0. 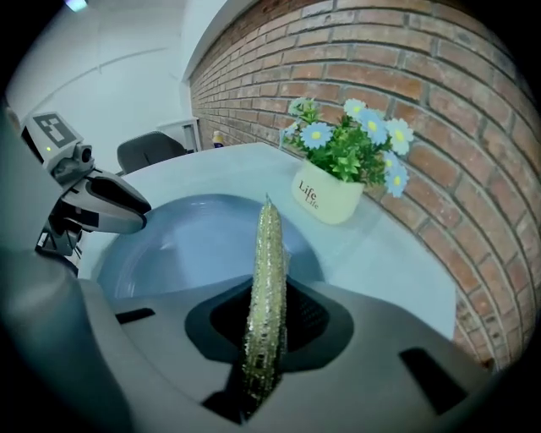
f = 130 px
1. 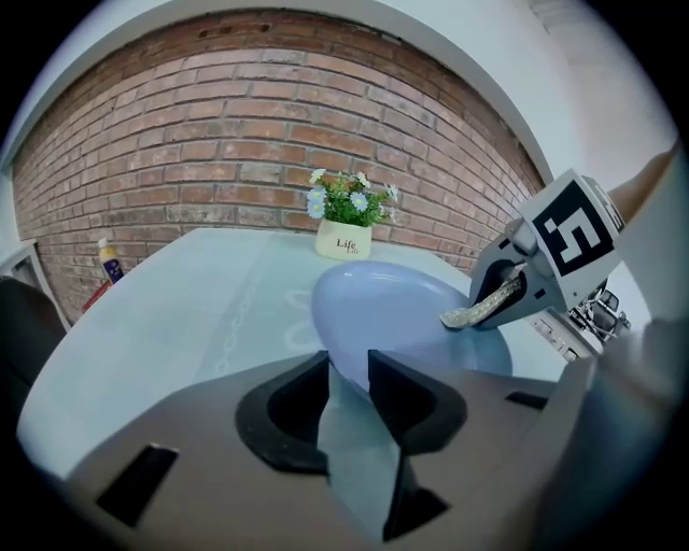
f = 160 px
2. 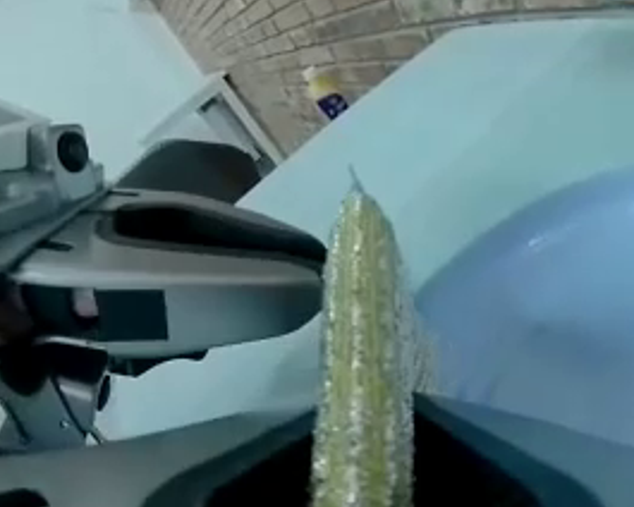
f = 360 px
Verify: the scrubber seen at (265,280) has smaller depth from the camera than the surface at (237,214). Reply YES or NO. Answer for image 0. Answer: YES
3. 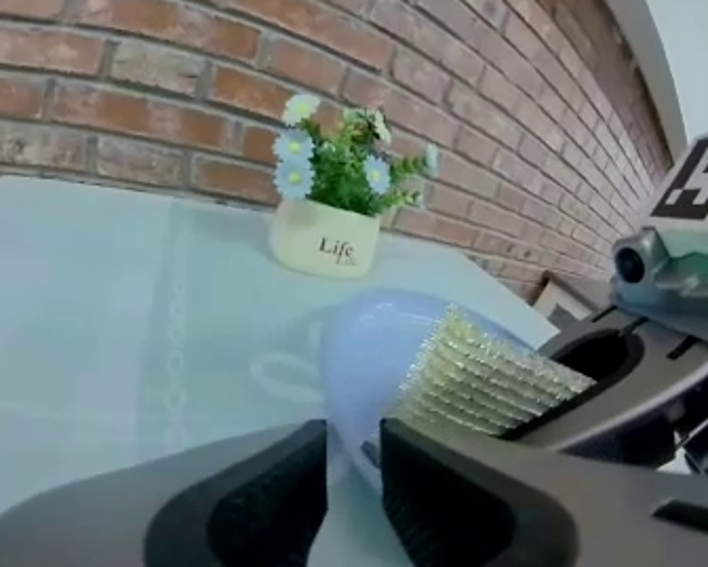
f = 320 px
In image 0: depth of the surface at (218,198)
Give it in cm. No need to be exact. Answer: 18
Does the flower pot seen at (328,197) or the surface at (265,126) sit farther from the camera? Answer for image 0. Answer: surface at (265,126)
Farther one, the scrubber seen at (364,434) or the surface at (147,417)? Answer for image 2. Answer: surface at (147,417)
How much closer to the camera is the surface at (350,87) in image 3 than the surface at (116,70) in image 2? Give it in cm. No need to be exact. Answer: 183
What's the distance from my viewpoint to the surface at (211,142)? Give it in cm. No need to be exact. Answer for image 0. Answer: 116
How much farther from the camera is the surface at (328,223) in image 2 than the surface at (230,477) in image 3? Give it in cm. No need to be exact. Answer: 22
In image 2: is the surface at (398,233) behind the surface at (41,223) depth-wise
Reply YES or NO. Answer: YES
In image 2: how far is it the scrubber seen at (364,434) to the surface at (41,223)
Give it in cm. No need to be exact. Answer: 14
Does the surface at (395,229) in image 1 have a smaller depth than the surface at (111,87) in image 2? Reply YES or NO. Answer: YES
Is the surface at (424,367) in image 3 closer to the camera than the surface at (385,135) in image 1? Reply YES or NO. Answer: YES
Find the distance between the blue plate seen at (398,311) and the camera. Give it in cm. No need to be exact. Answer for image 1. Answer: 21
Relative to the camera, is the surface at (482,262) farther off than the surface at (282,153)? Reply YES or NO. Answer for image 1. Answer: NO
